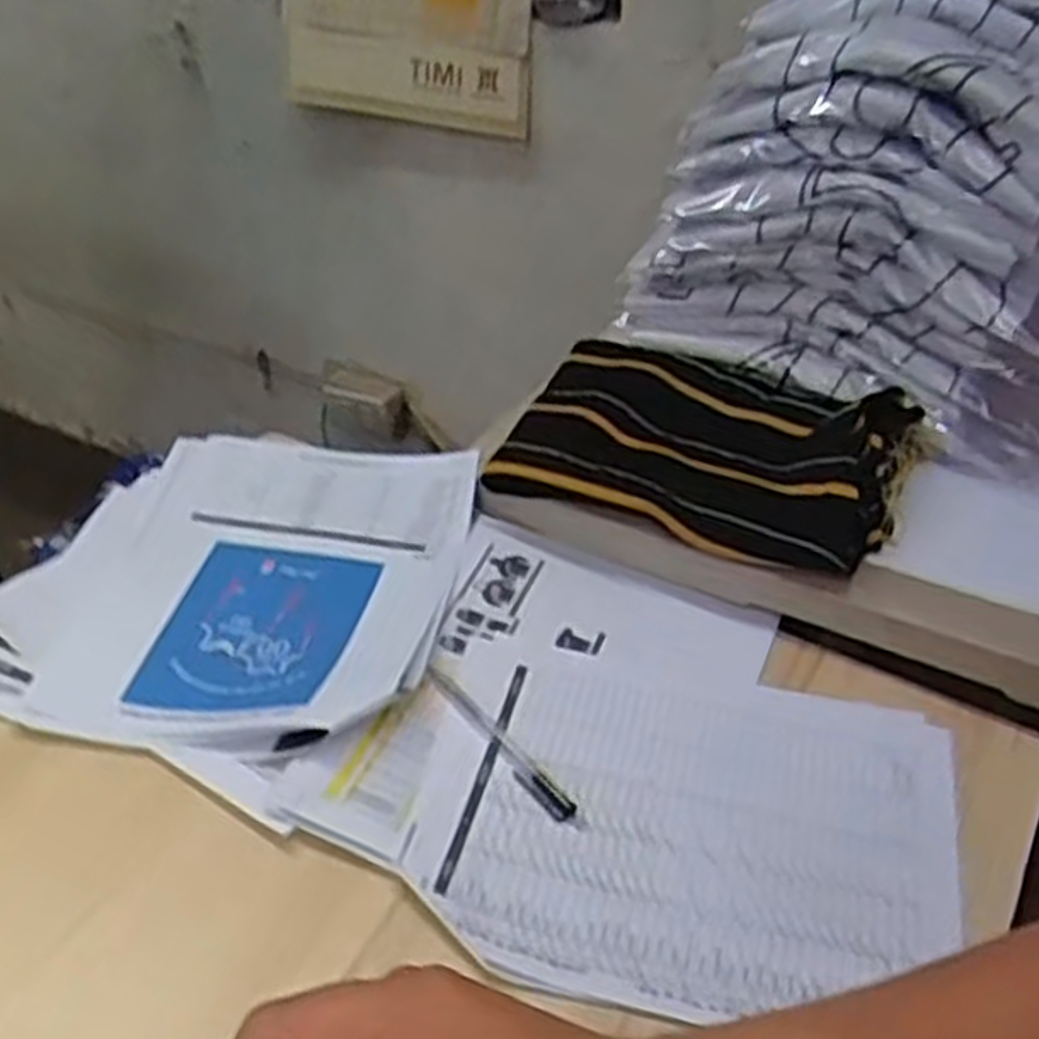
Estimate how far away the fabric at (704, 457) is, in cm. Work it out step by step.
Endpoints: (486, 459), (895, 529)
True size ≈ 28.9 cm
Size in pixels = sqrt((895 - 486)^2 + (529 - 459)^2) = 415 px
Focal length ≈ 1130 px
Depth = focal length * true size / size in pixels = 1130 * 28.9 / 415 = 78.7 cm
